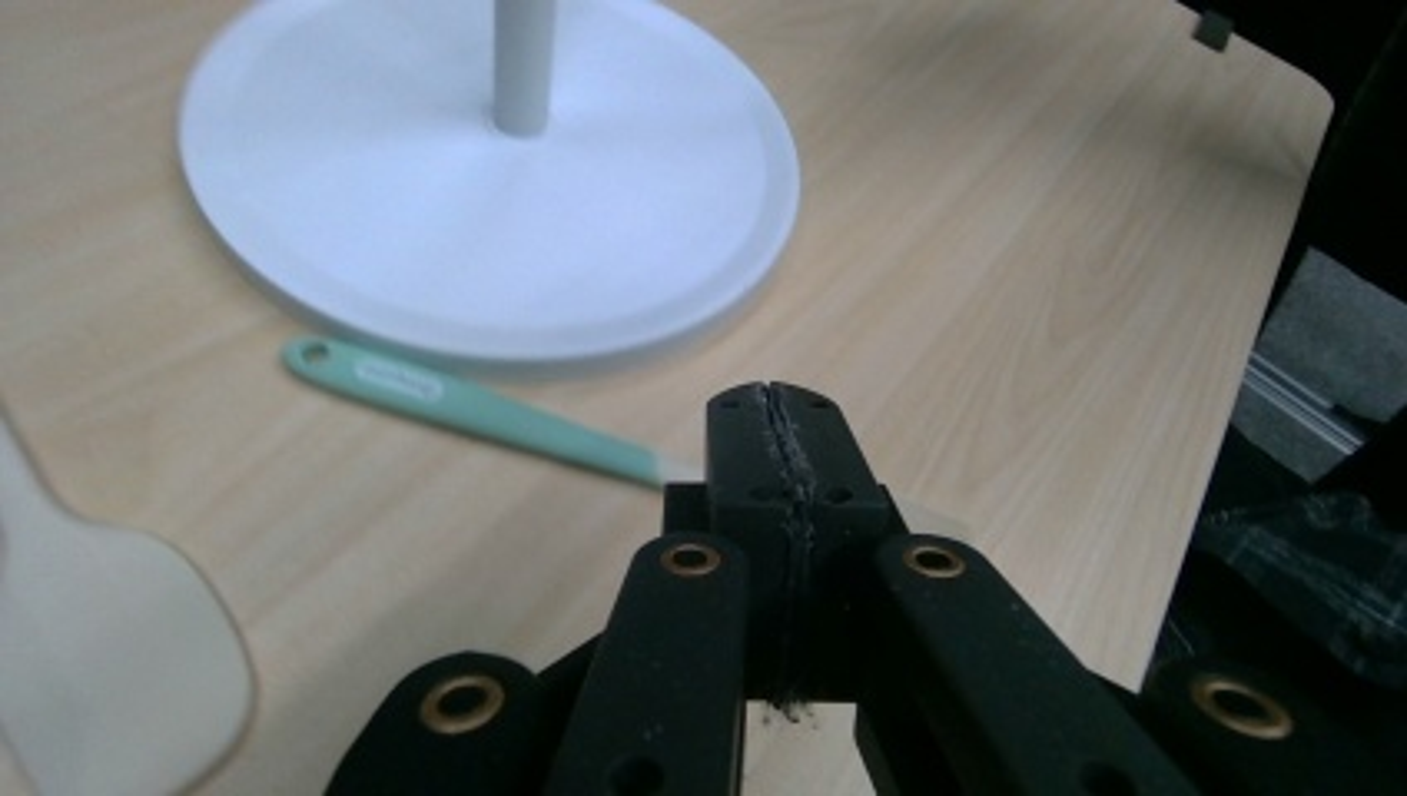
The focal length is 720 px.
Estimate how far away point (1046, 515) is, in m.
0.233
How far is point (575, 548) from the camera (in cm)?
19.2
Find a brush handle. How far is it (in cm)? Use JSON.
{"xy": [423, 393], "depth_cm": 19.8}
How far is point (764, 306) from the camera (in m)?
0.252
